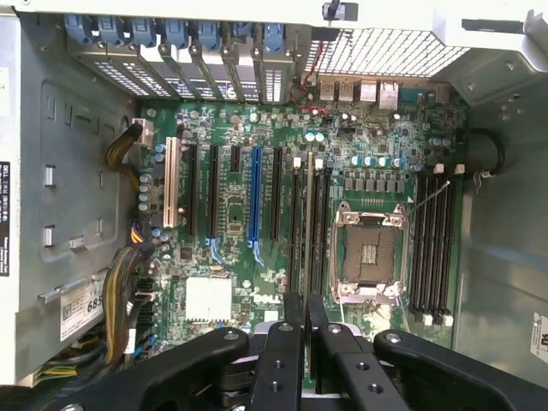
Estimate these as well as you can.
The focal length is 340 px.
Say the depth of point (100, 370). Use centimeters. 28
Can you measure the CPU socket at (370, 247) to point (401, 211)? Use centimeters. 5
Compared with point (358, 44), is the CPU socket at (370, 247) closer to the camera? no
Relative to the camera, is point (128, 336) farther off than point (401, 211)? no
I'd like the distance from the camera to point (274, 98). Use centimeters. 30
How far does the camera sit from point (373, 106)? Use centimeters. 31
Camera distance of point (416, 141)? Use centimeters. 33
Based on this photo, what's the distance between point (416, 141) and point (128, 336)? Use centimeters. 31
